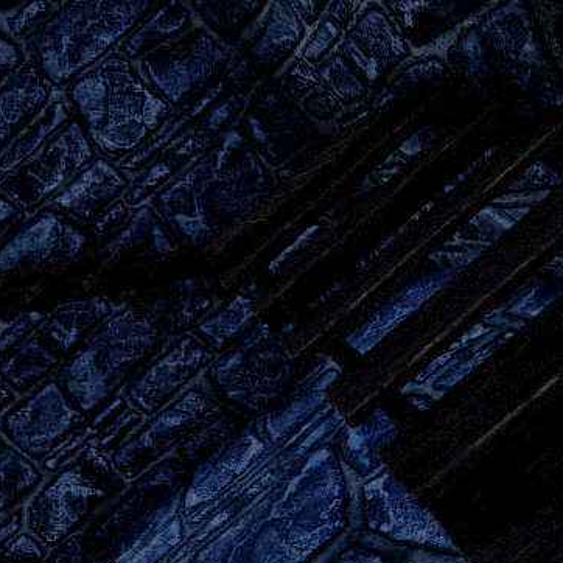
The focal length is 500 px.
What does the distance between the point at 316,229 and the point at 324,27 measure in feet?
6.69

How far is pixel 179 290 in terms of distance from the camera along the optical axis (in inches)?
199

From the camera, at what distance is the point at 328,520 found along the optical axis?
322cm

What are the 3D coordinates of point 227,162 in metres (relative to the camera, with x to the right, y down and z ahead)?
(-0.57, -1.19, 5.03)

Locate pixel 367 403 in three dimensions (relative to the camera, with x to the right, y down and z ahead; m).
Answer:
(0.32, 0.47, 1.96)

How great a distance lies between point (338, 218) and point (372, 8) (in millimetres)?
2408

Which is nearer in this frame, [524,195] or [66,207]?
[524,195]

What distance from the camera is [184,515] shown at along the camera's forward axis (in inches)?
180

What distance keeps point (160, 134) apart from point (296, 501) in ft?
11.7

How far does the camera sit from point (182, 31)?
4823 mm

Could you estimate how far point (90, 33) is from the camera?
466cm

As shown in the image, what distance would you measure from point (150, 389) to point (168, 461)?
2.72 ft

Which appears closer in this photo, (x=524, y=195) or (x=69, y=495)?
(x=524, y=195)

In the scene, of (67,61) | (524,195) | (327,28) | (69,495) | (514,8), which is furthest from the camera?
(69,495)

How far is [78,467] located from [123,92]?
3896 mm

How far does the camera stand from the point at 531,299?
3.80 meters

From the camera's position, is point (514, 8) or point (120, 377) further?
point (120, 377)

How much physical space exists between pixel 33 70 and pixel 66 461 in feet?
13.0

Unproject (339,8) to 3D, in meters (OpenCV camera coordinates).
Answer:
(0.35, -1.76, 3.36)

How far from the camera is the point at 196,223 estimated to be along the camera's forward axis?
198 inches

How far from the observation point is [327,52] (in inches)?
154

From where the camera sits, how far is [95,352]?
16.2 ft

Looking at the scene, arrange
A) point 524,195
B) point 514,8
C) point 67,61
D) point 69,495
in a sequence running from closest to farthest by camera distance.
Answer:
point 514,8 → point 524,195 → point 67,61 → point 69,495
